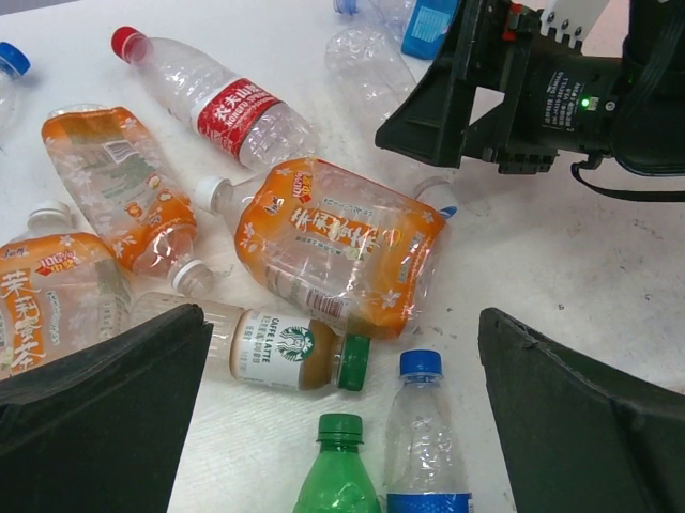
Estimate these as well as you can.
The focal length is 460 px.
Prompt: Tell me whether the red cap located at x=126, y=34 is left or right of the end effector.
Response: That's left.

Prompt: What left-right shift would put the TCP in line with the green-capped bottle located at x=337, y=488? In meters, please.
Response: Roughly 0.006 m left.

Prompt: How far must the end effector move forward until its tips are level with the red cap located at x=126, y=34? In meters, please.
Response: Something like 0.363 m.

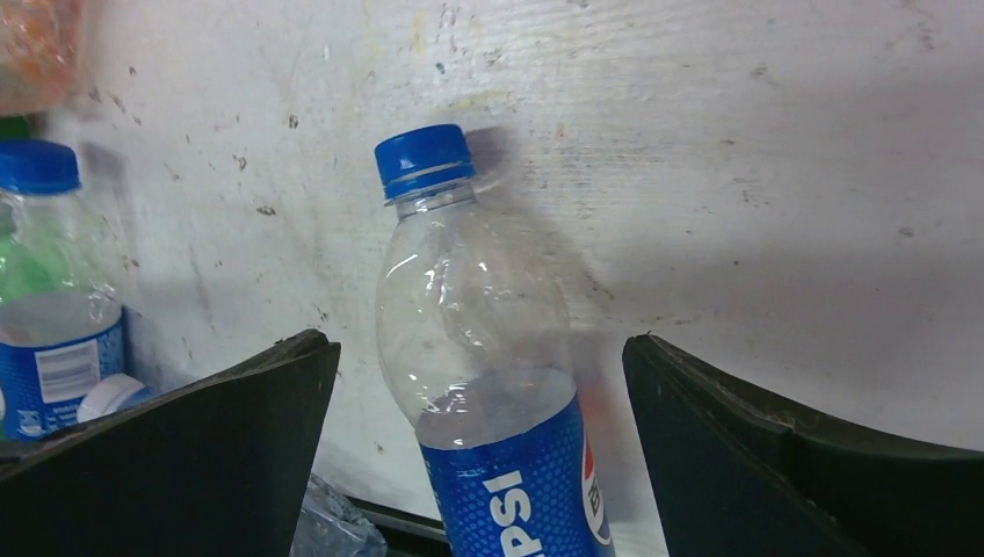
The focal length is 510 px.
Prompt: Tell me whether the blue cap located at x=425, y=150 is left or right of the end effector.
Response: That's left.

Prompt: What left-right shift would put the TCP in line with the blue label located at x=518, y=493? In meters, please.
Response: Roughly 0.012 m right.

Prompt: How far must the end effector move forward until its tips are level with the bottle located at x=472, y=324? In meters, please.
Response: Something like 0.013 m.

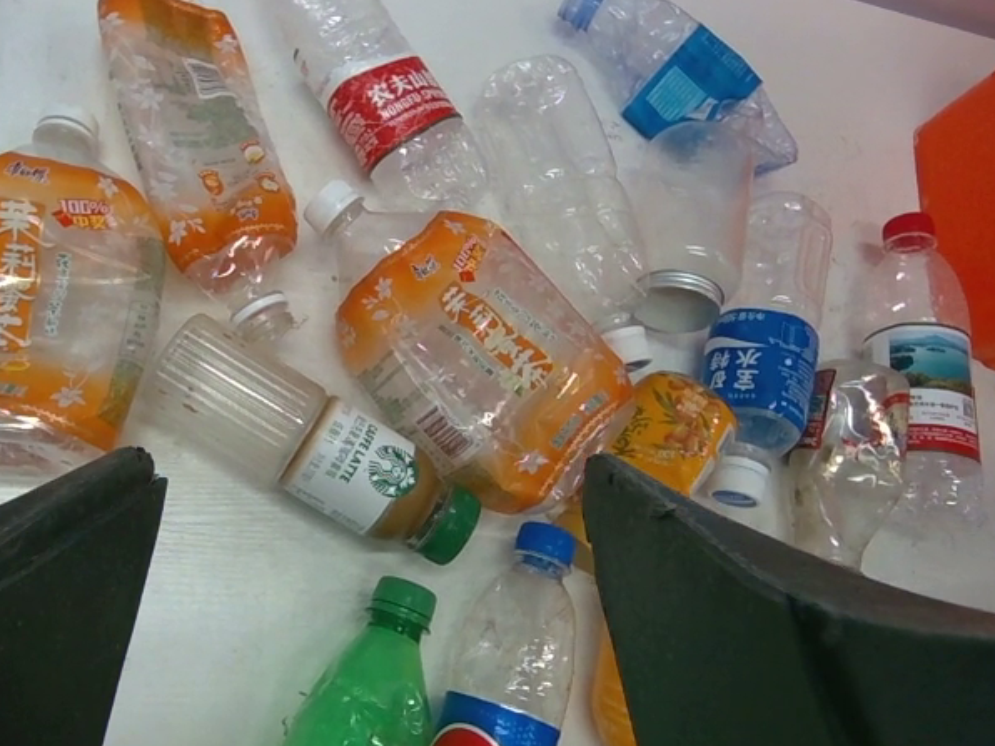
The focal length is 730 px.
Prompt: Tell me whether the orange juice bottle located at x=206, y=157 is left or right of the end effector.
Response: That's left.

Prompt: How far must the end effector move forward until its tips are level with the orange juice bottle located at x=206, y=157? In meters, please.
Response: Something like 0.247 m.

